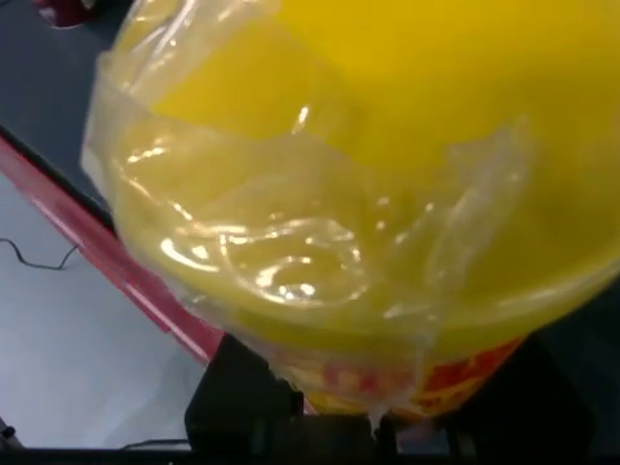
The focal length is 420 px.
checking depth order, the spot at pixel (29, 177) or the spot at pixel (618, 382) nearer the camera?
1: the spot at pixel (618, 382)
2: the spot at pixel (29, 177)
1
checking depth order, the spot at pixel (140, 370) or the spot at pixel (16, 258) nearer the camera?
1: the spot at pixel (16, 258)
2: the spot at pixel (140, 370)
2
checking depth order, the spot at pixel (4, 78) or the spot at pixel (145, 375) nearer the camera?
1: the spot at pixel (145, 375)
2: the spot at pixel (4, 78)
2
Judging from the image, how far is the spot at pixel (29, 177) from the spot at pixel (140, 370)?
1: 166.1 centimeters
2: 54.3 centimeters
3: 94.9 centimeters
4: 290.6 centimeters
3
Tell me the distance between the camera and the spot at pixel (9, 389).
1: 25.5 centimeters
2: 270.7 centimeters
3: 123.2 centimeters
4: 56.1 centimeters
3
